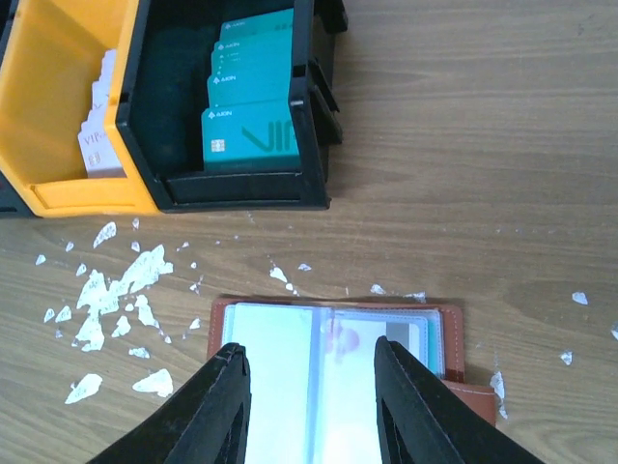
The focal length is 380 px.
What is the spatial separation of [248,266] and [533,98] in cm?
20.8

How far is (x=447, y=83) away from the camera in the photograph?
244 mm

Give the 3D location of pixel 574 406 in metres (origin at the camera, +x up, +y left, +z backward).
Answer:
(-0.086, -0.131, -0.185)

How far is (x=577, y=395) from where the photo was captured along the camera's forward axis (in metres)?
0.185

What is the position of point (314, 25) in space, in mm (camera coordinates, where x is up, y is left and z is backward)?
(130, -2, -234)

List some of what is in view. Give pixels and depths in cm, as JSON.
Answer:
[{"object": "card holder", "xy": [338, 333], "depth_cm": 22.1}, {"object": "teal cards", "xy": [253, 135], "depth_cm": 25.1}, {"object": "white scraps", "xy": [121, 290], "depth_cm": 29.3}]

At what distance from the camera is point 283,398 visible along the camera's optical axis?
22.3cm

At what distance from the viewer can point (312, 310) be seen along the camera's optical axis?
0.229m

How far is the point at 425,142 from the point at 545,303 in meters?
0.115

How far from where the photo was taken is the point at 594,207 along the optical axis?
201mm

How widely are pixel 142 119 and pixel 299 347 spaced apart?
163mm

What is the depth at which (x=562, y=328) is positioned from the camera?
0.194m

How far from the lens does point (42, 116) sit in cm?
29.1

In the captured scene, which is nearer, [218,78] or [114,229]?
[218,78]

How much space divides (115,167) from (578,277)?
1.074 ft

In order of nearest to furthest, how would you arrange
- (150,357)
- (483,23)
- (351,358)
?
(351,358)
(483,23)
(150,357)

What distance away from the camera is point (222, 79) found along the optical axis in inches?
10.78
